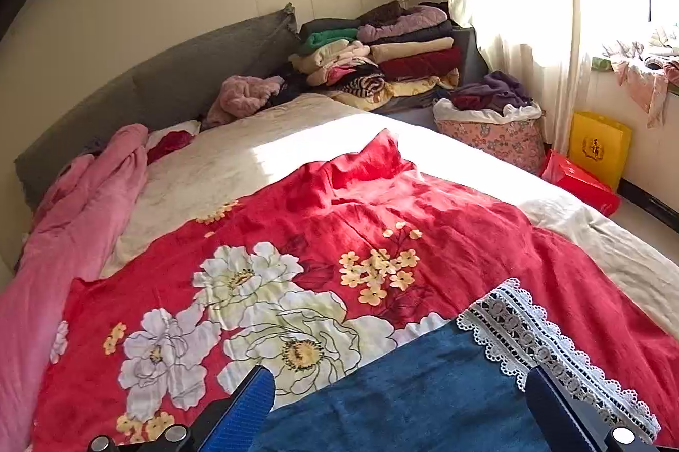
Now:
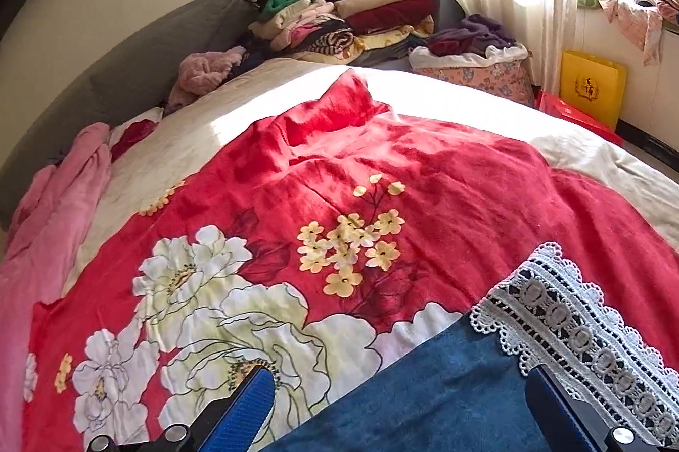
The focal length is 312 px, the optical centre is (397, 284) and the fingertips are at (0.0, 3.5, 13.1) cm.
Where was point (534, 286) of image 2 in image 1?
[498, 303]
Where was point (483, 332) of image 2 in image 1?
[463, 329]
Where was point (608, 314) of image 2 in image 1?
[549, 326]
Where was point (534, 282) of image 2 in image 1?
[498, 301]
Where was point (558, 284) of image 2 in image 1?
[514, 303]
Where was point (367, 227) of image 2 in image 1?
[392, 260]
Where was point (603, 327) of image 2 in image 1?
[544, 333]
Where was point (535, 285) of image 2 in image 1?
[498, 302]
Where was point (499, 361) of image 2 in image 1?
[472, 347]
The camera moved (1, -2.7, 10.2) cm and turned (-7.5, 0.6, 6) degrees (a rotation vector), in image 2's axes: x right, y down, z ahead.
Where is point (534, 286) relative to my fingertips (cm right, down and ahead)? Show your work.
Match in image 1: (498, 303)
Lens distortion: too large to triangulate
Depth by eye ~ 15.6 cm
Right of the camera ~ 7.3 cm
Down from the camera ~ 0.1 cm
From the fingertips = (right, down, depth) - fingertips = (7.3, 0.1, 15.6) - (0.0, 3.5, 13.1) = (7.3, -3.4, 2.5) cm
Would the fingertips close on that exact spot? no
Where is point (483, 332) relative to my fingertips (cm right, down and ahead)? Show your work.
Match in image 1: (463, 329)
Lens distortion: small
With the camera's turn undone = (463, 329) rotated by (7.5, -0.6, -6) degrees = (461, 281)
Parallax in y = 281 - 332 = -51 px
Pixels from centre = 281 - 284 = -3 px
Depth = (focal length * move down - pixels from centre * move ahead) / parallax = (312 * (-2.7) - (-3) * 10.2) / (-51) = (-842.4 - (-30.6)) / (-51) = -811.8 / (-51) = 15.9 cm
Right of the camera ~ 4.6 cm
Down from the camera ~ 2.5 cm
From the fingertips = (right, down, depth) - fingertips = (4.6, 2.5, 15.9) - (0.0, 3.5, 13.1) = (4.6, -1.0, 2.8) cm
Would the fingertips close on that exact spot? no
